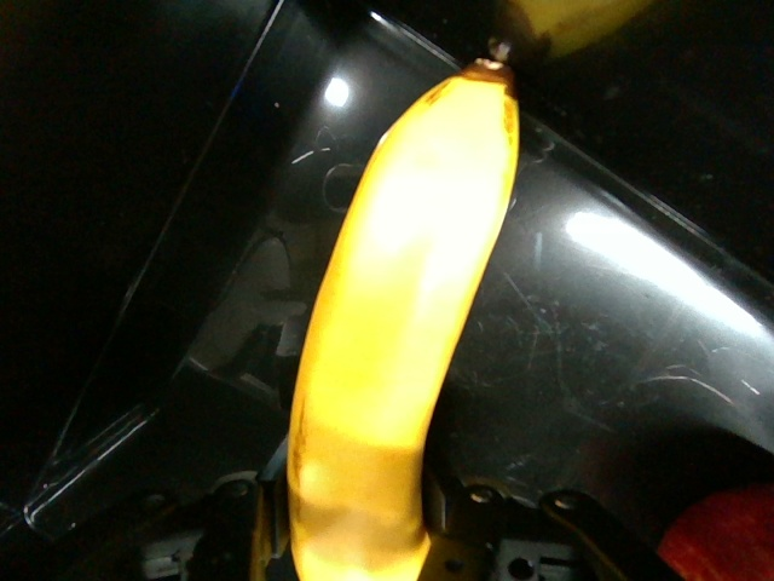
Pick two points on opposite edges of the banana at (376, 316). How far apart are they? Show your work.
Physical size ≈ 3.4 cm
Endpoints: (315, 302), (459, 335)
Apparent size = √((459 − 315)² + (335 − 302)²) = 148 px
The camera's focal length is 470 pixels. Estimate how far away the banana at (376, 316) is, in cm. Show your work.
Distance = focal length × physical size / apparent size = 470 × 3.4 / 148 = 10.8 cm
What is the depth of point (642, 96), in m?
0.09
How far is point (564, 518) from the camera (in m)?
0.11
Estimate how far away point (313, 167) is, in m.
0.14
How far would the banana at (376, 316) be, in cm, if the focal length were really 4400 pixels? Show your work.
Distance = focal length × physical size / apparent size = 4400 × 3.4 / 148 = 101.1 cm
